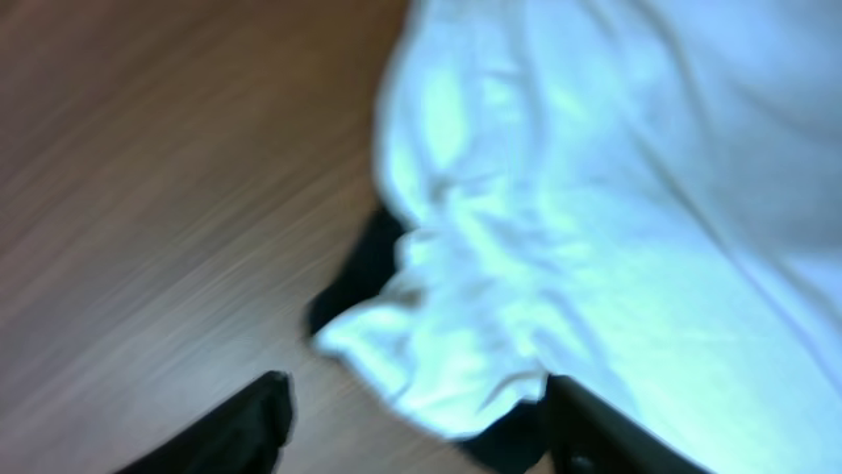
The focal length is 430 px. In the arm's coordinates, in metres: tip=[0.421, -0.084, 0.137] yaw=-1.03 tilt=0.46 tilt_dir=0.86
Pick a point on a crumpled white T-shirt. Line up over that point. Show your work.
Crumpled white T-shirt: pixel (619, 198)
Going straight down, the gripper lands at: (458, 302)
Gap right in the picture: about 0.084 m
Gap up in the picture: about 0.056 m
Picture right, in the arm's axes = (cos(yaw), sin(yaw)) = (cos(-1.03), sin(-1.03)) = (0.515, -0.857)
Picture up, in the arm's axes = (-sin(yaw), cos(yaw)) = (0.857, 0.515)
Move = gap right * picture right + gap up * picture up = 0.084 * (0.515, -0.857) + 0.056 * (0.857, 0.515) = (0.091, -0.043) m
Goal = tip + move = (0.421, -0.084) + (0.091, -0.043) = (0.512, -0.127) m
Length of the move = sqrt(0.091^2 + (-0.043)^2) = 0.101 m
Lined up already (within 0.02 m)? 0.101 >= 0.02, so no
